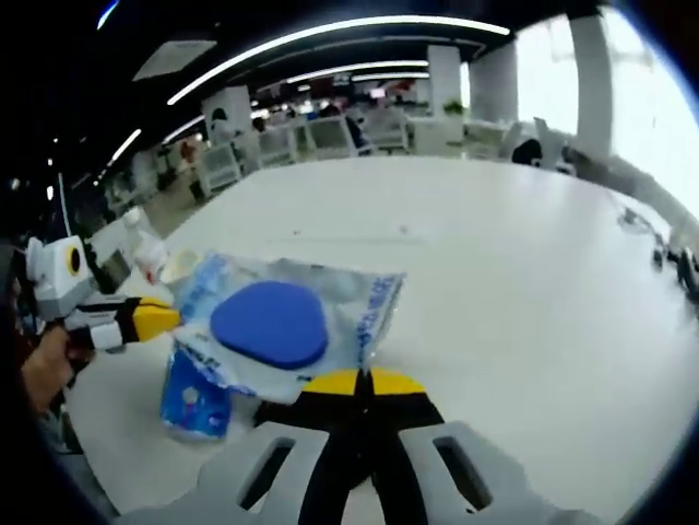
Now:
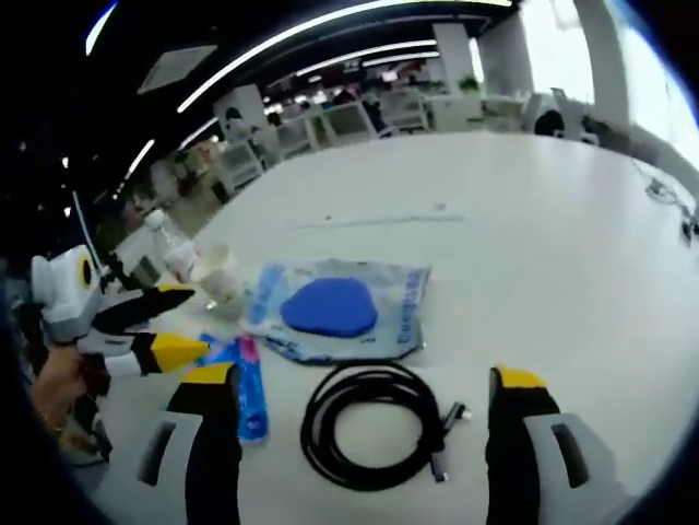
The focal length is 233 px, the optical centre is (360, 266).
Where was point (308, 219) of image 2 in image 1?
[277, 231]
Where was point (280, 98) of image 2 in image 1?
[267, 104]
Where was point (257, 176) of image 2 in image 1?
[234, 181]
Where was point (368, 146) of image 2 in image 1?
[345, 161]
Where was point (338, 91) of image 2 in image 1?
[324, 103]
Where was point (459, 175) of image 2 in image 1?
[429, 199]
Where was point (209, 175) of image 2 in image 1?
[188, 173]
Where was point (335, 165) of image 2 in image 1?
[310, 179]
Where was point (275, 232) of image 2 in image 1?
[244, 241]
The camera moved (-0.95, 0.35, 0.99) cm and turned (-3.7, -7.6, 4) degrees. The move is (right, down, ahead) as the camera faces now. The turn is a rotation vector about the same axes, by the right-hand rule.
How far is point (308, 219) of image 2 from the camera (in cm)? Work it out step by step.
In image 1: (277, 231)
Lens distortion: small
With the camera's turn undone = (277, 231) rotated by (3.7, 7.6, -4) degrees = (307, 222)
Shift in y = 222 - 219 = 3 px, too small to triangulate
Estimated depth ≈ 43.6 cm
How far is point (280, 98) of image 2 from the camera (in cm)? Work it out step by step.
In image 1: (267, 104)
Lens distortion: too large to triangulate
Estimated depth ≈ 261.7 cm
